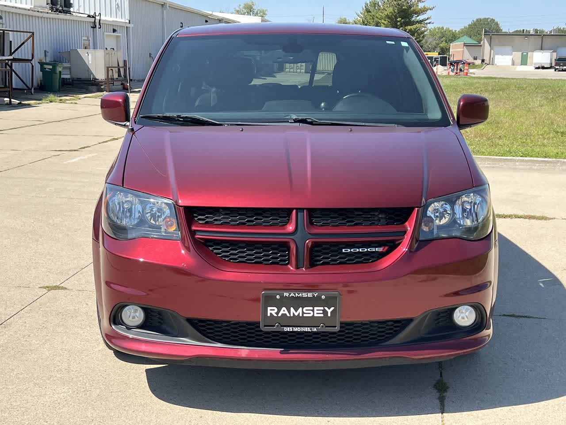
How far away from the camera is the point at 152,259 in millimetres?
2828

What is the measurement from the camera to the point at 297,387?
325 cm

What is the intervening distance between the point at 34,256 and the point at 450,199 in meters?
3.49

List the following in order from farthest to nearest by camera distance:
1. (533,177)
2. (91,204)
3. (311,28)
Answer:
(533,177) > (91,204) > (311,28)

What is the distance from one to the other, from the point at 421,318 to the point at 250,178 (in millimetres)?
947

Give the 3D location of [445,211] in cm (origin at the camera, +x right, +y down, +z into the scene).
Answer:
(71, 0, 297)

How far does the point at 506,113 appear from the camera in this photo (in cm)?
1681

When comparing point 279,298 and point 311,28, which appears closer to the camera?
point 279,298

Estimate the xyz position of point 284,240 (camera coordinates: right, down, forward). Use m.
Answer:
(0.01, 0.11, 2.81)

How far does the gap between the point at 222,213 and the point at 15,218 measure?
13.5 feet

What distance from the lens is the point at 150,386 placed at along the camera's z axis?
128 inches

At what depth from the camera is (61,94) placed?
2512 cm

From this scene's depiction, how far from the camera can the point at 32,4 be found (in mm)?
34719

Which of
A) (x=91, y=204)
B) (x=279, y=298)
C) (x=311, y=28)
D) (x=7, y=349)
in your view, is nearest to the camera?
(x=279, y=298)

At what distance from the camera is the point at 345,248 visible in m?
2.85

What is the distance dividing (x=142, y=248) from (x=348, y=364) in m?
1.00

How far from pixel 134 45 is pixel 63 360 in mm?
34922

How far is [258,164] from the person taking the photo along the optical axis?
3072mm

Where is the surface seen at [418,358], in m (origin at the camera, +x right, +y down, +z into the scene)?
(0.58, 0.62, 2.90)

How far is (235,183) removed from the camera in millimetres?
2934

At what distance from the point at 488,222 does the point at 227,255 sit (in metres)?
1.21

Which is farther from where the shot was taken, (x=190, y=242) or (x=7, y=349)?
(x=7, y=349)

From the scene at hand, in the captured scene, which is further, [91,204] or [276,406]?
[91,204]
